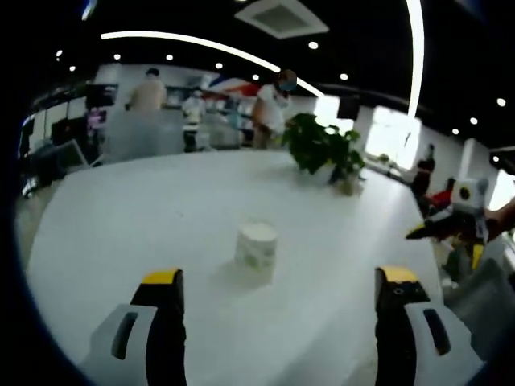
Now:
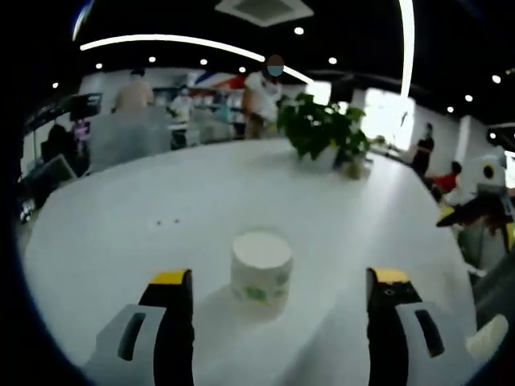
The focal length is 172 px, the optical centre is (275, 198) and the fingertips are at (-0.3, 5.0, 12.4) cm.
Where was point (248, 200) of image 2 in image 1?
[251, 205]
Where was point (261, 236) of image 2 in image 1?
[260, 225]
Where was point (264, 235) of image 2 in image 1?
[262, 225]
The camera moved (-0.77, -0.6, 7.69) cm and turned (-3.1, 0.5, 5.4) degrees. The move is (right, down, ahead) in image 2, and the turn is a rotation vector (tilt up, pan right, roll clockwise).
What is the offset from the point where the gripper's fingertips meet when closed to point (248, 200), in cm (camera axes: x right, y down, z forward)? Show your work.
In image 1: (251, 205)
Lens distortion: small
Without the rotation = (251, 205) rotated by (3.1, -0.5, -5.4) degrees = (250, 198)
Disparity in x = 250 − 248 = 2 px, too small to triangulate
Estimated depth ≈ 37.8 cm
Right of the camera ≈ -6.0 cm
Down from the camera ≈ 0.6 cm
Offset = (right, down, depth) − fingertips = (-6.0, 0.6, 37.8) − (-0.3, 5.0, 12.4) = (-5.7, -4.4, 25.4) cm
Between the fingers? no
